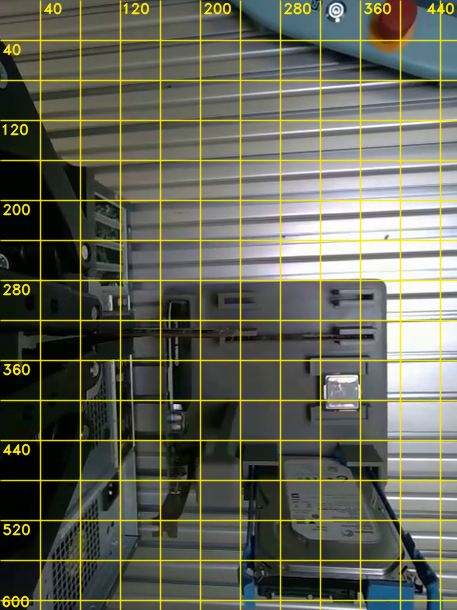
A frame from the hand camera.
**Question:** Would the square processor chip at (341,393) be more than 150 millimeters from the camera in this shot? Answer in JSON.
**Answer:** {"result": true}

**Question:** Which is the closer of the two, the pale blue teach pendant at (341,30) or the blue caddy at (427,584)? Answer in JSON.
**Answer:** {"result": "blue caddy"}

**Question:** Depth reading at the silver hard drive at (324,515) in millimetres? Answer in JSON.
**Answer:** {"result_mm": 276}

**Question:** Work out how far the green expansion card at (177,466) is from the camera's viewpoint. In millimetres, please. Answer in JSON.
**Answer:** {"result_mm": 318}

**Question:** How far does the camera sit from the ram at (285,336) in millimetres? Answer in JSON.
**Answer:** {"result_mm": 362}

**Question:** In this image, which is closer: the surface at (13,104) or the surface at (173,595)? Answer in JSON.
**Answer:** {"result": "surface at (13,104)"}

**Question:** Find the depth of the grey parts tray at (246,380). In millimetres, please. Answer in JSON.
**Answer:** {"result_mm": 371}

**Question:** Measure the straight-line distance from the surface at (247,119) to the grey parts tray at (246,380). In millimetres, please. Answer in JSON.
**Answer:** {"result_mm": 256}

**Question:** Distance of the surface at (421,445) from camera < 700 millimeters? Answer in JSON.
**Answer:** {"result": true}

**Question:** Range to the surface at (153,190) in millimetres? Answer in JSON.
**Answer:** {"result_mm": 379}

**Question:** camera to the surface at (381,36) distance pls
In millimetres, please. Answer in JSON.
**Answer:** {"result_mm": 313}

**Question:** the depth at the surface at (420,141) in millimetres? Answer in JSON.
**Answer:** {"result_mm": 351}

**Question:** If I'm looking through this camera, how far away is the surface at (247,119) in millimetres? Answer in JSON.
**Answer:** {"result_mm": 367}

